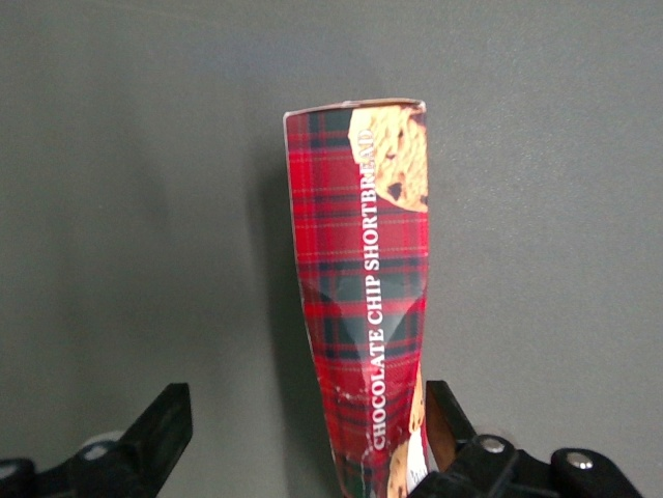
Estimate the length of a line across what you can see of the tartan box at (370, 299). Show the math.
Physical span ~ 3.8 cm
Edge pixels: (303, 304), (426, 296)
Apparent span = sqrt((426 - 303)**2 + (304 - 296)**2) = 123 px
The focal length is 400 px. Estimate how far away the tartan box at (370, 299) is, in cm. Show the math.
Depth = focal length * physical span / apparent span = 400 * 3.8 / 123 = 12.4 cm
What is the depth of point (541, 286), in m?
0.208
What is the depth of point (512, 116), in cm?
19.6
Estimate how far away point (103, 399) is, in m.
0.217
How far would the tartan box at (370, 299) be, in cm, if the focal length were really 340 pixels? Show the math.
Depth = focal length * physical span / apparent span = 340 * 3.8 / 123 = 10.5 cm
